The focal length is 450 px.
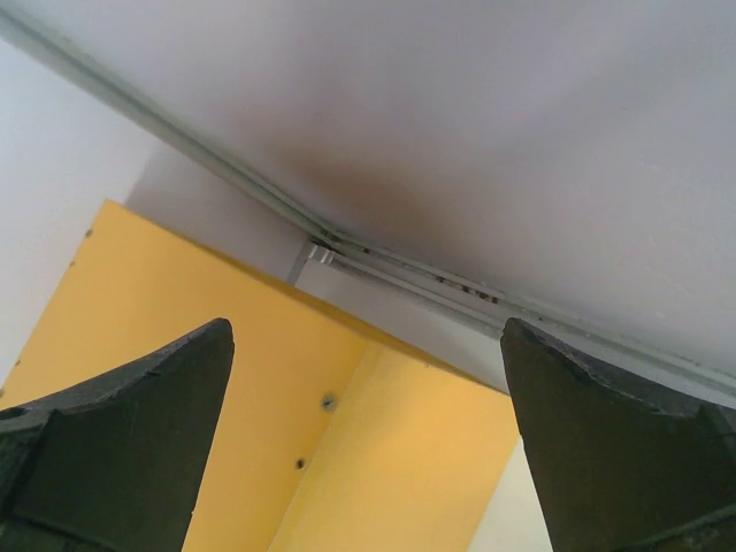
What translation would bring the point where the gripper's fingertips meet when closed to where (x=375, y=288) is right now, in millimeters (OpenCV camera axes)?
(7, 1, 519)

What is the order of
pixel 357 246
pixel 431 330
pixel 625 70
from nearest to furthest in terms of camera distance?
1. pixel 625 70
2. pixel 431 330
3. pixel 357 246

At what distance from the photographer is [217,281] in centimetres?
29.4

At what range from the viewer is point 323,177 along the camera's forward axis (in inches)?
18.77

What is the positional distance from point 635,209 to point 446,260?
1.125ft

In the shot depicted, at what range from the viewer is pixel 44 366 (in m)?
0.381

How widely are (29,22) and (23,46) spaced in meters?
0.026

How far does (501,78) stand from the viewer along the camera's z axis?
0.194m

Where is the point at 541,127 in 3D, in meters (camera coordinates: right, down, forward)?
(0.081, -0.071, 0.214)

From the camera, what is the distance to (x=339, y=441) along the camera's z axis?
22.7cm

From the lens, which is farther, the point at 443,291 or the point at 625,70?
the point at 443,291

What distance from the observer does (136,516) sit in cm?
8.7

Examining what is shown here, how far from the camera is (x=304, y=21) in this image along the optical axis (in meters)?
0.220

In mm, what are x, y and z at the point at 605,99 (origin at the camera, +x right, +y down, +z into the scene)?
(92, -70, 176)

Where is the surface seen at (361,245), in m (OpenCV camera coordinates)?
(-0.016, -0.049, 0.732)

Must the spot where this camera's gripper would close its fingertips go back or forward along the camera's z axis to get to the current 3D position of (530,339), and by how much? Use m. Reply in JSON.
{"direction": "back", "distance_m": 0.025}

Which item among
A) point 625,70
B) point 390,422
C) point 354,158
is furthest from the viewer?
point 354,158

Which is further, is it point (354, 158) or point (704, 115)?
point (354, 158)

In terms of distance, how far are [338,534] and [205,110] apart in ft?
1.288

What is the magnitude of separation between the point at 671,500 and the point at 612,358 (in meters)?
0.482

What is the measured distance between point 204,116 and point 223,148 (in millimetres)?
99

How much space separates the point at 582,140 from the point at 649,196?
50 millimetres

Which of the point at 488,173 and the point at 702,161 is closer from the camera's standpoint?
the point at 702,161

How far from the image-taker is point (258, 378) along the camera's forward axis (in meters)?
0.249

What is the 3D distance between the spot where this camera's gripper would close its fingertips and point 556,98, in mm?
128

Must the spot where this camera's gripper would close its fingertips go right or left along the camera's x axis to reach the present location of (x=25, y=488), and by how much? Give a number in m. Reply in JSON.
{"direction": "left", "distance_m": 0.044}

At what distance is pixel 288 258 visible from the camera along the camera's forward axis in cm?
76.2
